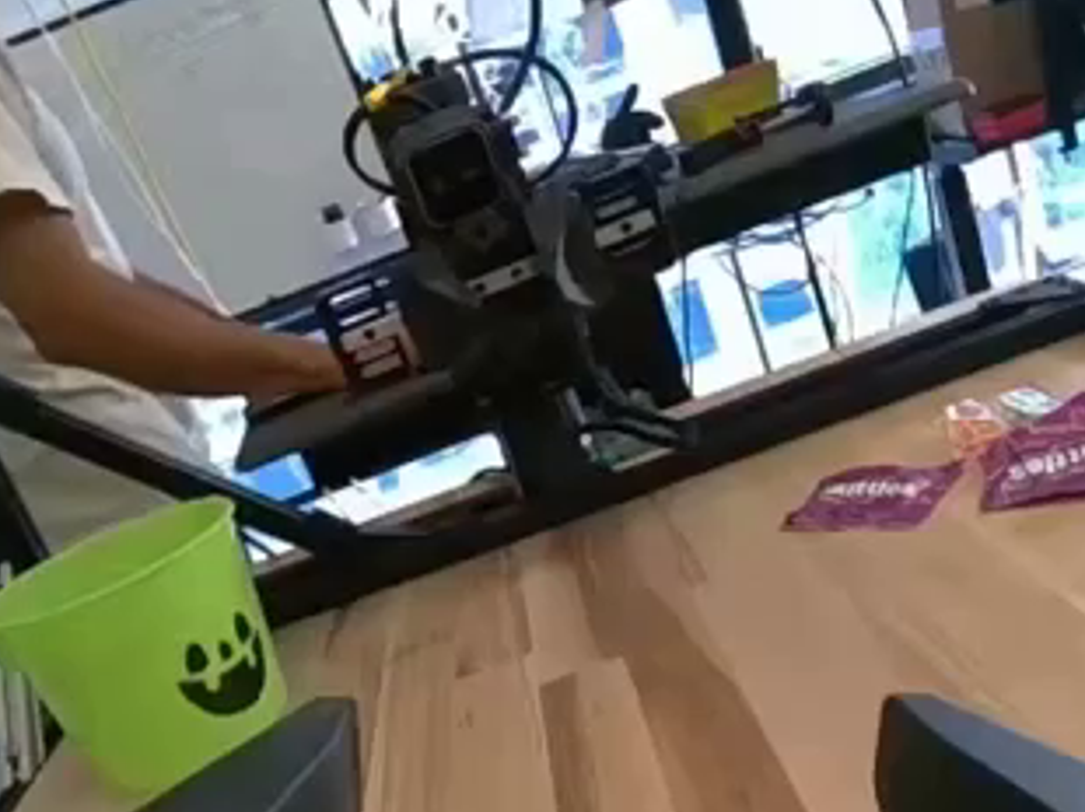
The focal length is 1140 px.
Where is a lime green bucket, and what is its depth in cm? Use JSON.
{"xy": [127, 628], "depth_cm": 56.1}
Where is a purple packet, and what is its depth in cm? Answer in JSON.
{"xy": [887, 495], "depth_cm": 61.1}
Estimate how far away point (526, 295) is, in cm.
57.7
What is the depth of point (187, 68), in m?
3.081
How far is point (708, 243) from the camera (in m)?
0.570
